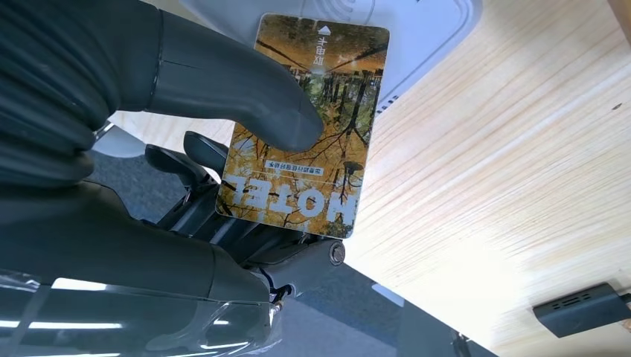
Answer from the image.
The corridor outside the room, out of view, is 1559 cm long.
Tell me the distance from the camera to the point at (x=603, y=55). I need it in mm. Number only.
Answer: 165
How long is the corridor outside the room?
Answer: 1559 cm
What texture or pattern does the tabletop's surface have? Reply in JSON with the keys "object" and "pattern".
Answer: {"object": "tabletop", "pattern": "light wood grain"}
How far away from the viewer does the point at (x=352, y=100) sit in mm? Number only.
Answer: 125
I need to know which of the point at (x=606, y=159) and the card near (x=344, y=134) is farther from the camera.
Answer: point at (x=606, y=159)
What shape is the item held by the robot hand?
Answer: Rectangular with rounded corners
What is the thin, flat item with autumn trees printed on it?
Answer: It is a hotel key card.
